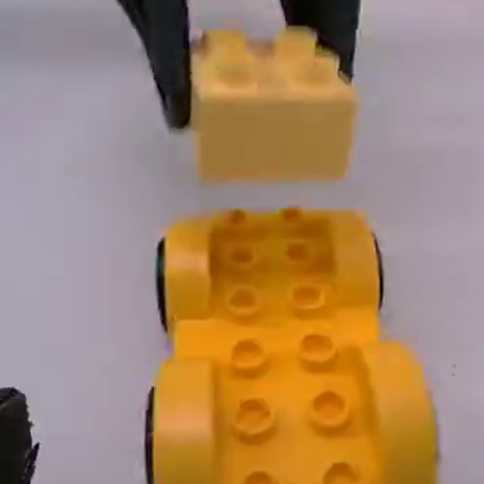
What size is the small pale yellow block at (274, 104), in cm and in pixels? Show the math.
Physical span ≈ 3.2 cm
Opposite edges: (193, 107), (355, 103)
Apparent span = √((355 - 193)² + (107 - 103)²) = 162 px
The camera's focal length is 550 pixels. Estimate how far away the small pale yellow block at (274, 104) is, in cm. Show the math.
Depth = focal length × physical span / apparent span = 550 × 3.2 / 162 = 10.9 cm
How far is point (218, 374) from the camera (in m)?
0.12
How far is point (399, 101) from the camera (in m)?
0.28
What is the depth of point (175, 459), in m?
0.10
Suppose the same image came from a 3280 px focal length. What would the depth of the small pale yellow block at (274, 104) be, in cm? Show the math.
Depth = focal length × physical span / apparent span = 3280 × 3.2 / 162 = 64.8 cm
